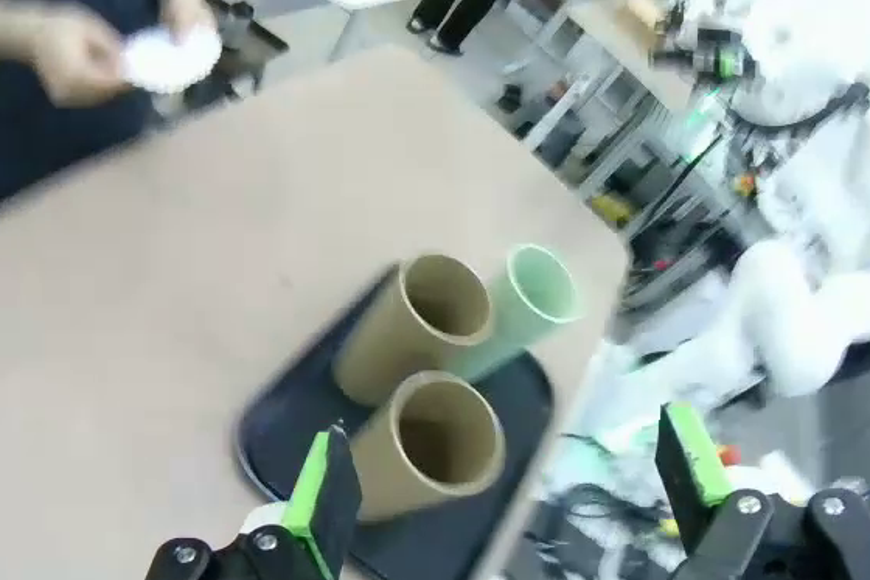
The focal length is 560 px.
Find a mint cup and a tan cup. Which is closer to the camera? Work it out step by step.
Mint cup: at (552, 293), depth ≈ 56.0 cm
Tan cup: at (431, 448), depth ≈ 44.1 cm
Compare the depths: 44.1 < 56.0
Closer: tan cup
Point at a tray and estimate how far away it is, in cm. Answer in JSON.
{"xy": [421, 554], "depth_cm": 46.7}
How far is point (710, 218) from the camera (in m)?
2.332
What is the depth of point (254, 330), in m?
0.507
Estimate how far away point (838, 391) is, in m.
3.386
